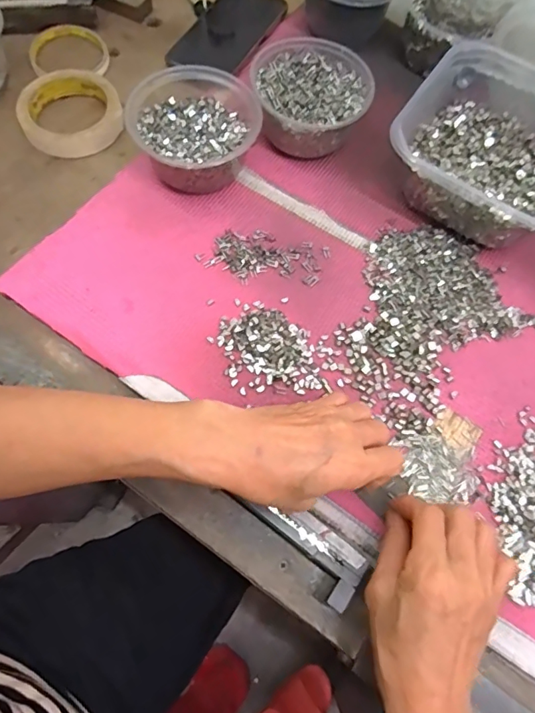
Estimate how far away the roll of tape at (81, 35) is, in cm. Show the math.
Edges: (28, 53), (109, 51)
Real span: about 9.0 cm
Span in the image = sqrt((109 - 28)^2 + (53 - 51)^2) = 81 px
Focal length: about 480 px
Depth = focal length * real span / span in the image = 480 * 9.0 / 81 = 53.3 cm
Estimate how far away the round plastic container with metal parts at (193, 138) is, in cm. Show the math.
Edges: (124, 120), (262, 120)
Real span: about 12.9 cm
Span in the image = 262 - 124 = 138 px
Depth = focal length * real span / span in the image = 480 * 12.9 / 138 = 44.9 cm
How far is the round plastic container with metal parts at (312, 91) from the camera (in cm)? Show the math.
Edges: (251, 84), (375, 84)
Real span: about 12.3 cm
Span in the image = 375 - 251 = 124 px
Depth = focal length * real span / span in the image = 480 * 12.3 / 124 = 47.6 cm
